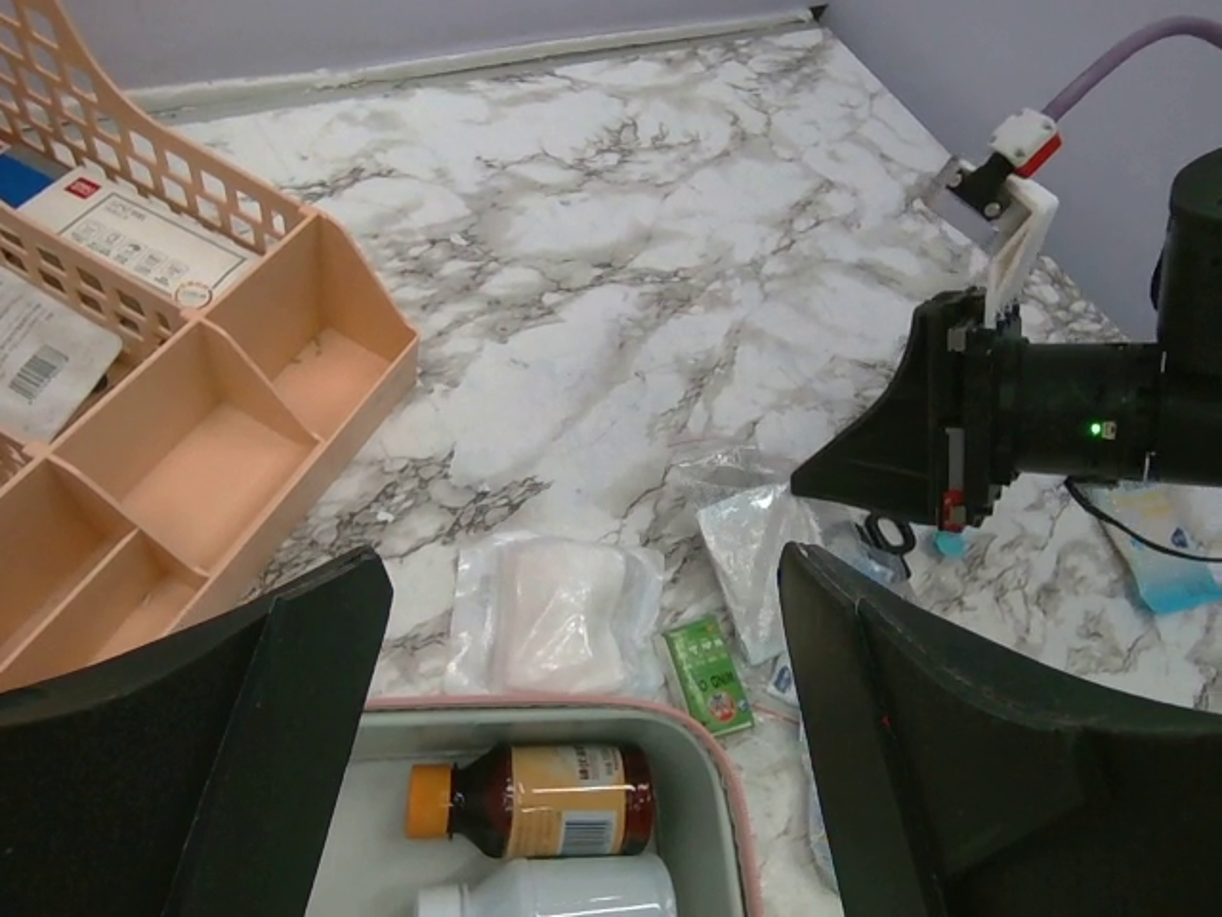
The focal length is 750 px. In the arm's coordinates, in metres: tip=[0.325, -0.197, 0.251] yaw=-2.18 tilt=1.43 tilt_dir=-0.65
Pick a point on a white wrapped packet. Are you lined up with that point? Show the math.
White wrapped packet: pixel (554, 614)
Spot straight below the gripper: (473, 741)
Offset right in the image ≈ 0.036 m
Offset up in the image ≈ 0.067 m
Image right, in the arm's axes = (cos(yaw), sin(yaw)) = (cos(-2.18), sin(-2.18)) = (-0.572, -0.820)
Image up, in the arm's axes = (-sin(yaw), cos(yaw)) = (0.820, -0.572)
Move = offset right × image right + offset up × image up = 0.036 × (-0.572, -0.820) + 0.067 × (0.820, -0.572) = (0.034, -0.068) m
New position = tip + move = (0.325, -0.197) + (0.034, -0.068) = (0.359, -0.265) m
Distance to move = √(0.034² + (-0.068)²) = 0.076 m
Lined up (within 0.02 m)? 0.076 ≥ 0.02, so no
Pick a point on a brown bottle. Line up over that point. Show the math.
Brown bottle: pixel (535, 801)
Spot straight below the gripper: (473, 741)
Offset right in the image ≈ 0.027 m
Offset up in the image ≈ -0.020 m
Image right, in the arm's axes = (cos(yaw), sin(yaw)) = (cos(-2.18), sin(-2.18)) = (-0.572, -0.820)
Image up, in the arm's axes = (-sin(yaw), cos(yaw)) = (0.820, -0.572)
Move = offset right × image right + offset up × image up = 0.027 × (-0.572, -0.820) + (-0.020) × (0.820, -0.572) = (-0.032, -0.011) m
New position = tip + move = (0.325, -0.197) + (-0.032, -0.011) = (0.293, -0.208) m
Distance to move = √((-0.032)² + (-0.011)²) = 0.034 m
Lined up to begin with (within 0.02 m)? 0.034 ≥ 0.02, so no
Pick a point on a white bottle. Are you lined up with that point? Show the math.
White bottle: pixel (554, 887)
Spot straight below the gripper: (473, 741)
Offset right in the image ≈ 0.037 m
Offset up in the image ≈ -0.050 m
Image right, in the arm's axes = (cos(yaw), sin(yaw)) = (cos(-2.18), sin(-2.18)) = (-0.572, -0.820)
Image up, in the arm's axes = (-sin(yaw), cos(yaw)) = (0.820, -0.572)
Move = offset right × image right + offset up × image up = 0.037 × (-0.572, -0.820) + (-0.050) × (0.820, -0.572) = (-0.062, -0.002) m
New position = tip + move = (0.325, -0.197) + (-0.062, -0.002) = (0.263, -0.199) m
Distance to move = √((-0.062)² + (-0.002)²) = 0.062 m
Lined up (within 0.02 m)? 0.062 ≥ 0.02, so no
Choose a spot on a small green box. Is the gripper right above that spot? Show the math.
Small green box: pixel (707, 671)
Spot straight below the gripper: (473, 741)
Offset right in the image ≈ 0.117 m
Offset up in the image ≈ 0.047 m
Image right, in the arm's axes = (cos(yaw), sin(yaw)) = (cos(-2.18), sin(-2.18)) = (-0.572, -0.820)
Image up, in the arm's axes = (-sin(yaw), cos(yaw)) = (0.820, -0.572)
Move = offset right × image right + offset up × image up = 0.117 × (-0.572, -0.820) + 0.047 × (0.820, -0.572) = (-0.028, -0.123) m
New position = tip + move = (0.325, -0.197) + (-0.028, -0.123) = (0.297, -0.320) m
Distance to move = √((-0.028)² + (-0.123)²) = 0.126 m
Lined up (within 0.02 m)? 0.126 ≥ 0.02, so no
